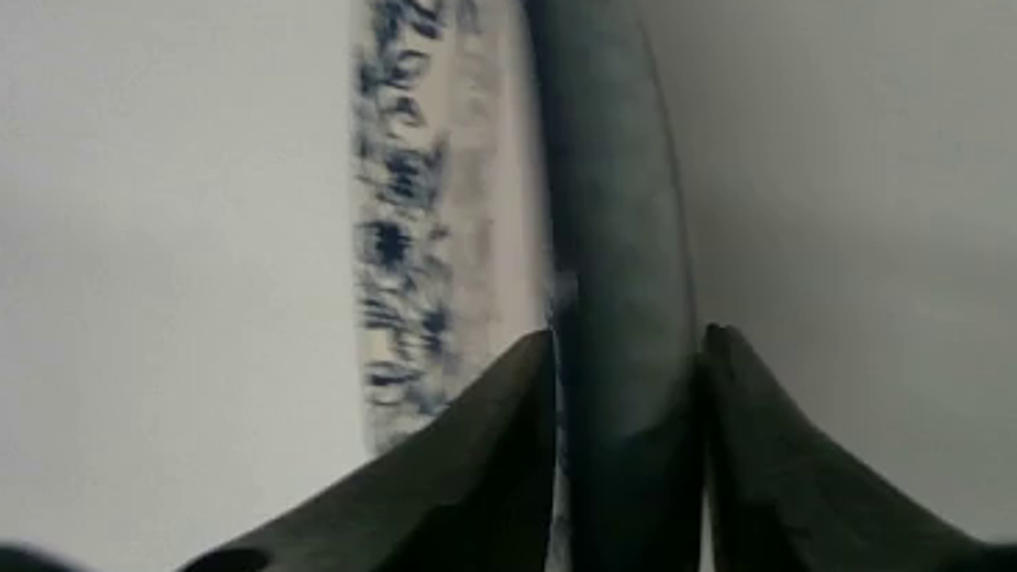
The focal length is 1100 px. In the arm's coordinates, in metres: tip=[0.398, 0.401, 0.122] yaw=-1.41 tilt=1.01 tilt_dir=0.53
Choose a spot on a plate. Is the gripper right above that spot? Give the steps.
Plate: pixel (429, 98)
Going straight down, the gripper lands at: (836, 325)
Offset right in the picture ~ -0.057 m
Offset up in the picture ~ 0.043 m
Picture right, in the arm's axes = (cos(yaw), sin(yaw)) = (cos(-1.41), sin(-1.41)) = (0.160, -0.987)
Picture up, in the arm's axes = (-sin(yaw), cos(yaw)) = (0.987, 0.160)
Move = offset right * picture right + offset up * picture up = -0.057 * (0.160, -0.987) + 0.043 * (0.987, 0.160) = (0.033, 0.063) m
New position = tip + move = (0.398, 0.401) + (0.033, 0.063) = (0.431, 0.464) m
Distance to move = sqrt(0.033**2 + 0.063**2) = 0.071 m
Lined up (within 0.02 m)? 0.071 >= 0.02, so no
